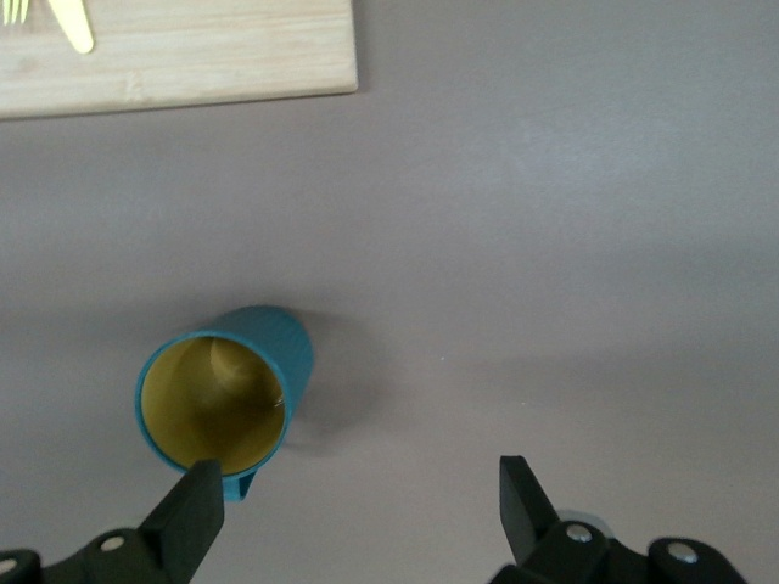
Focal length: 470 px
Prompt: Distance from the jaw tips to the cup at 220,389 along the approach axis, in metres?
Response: Counting only the direction the gripper points, the cup at 220,389 is ahead of the jaw tips by 0.164 metres.

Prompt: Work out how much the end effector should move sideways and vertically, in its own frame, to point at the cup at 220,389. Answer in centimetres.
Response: Aligning the claw with the cup at 220,389 in the gripper frame takes 10.8 centimetres to the left and 2.6 centimetres down.

